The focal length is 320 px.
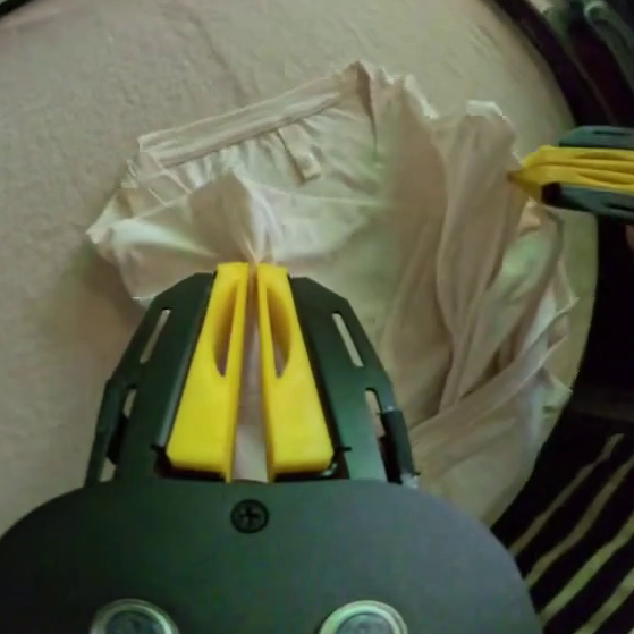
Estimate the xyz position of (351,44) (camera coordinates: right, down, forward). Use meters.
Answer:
(0.042, -0.229, 0.211)

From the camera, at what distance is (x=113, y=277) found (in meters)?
0.161

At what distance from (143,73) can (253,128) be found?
96 millimetres

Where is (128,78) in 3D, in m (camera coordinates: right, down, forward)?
(-0.128, -0.168, 0.156)

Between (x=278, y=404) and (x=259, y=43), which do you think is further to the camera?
(x=259, y=43)

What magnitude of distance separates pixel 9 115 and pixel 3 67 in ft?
0.200

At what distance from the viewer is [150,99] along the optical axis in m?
0.162

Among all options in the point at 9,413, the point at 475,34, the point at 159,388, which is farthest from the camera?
the point at 475,34

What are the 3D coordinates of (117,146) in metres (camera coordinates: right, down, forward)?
(-0.126, -0.109, 0.157)

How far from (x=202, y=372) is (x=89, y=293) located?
13.3 cm

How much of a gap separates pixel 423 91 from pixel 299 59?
0.378ft

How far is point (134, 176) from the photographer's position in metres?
0.161

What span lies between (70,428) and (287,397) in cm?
16.6

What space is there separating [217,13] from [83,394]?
1.011ft

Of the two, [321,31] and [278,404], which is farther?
[321,31]

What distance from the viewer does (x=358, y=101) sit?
0.687 feet

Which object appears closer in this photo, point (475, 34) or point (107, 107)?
point (107, 107)

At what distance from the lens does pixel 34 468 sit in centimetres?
14.1

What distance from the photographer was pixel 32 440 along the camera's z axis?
14.2cm

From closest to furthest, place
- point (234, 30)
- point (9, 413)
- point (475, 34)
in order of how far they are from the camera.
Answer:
point (9, 413) < point (234, 30) < point (475, 34)

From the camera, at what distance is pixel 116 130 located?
15.6 centimetres

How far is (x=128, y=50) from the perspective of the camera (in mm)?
154

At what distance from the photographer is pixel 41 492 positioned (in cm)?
14.2
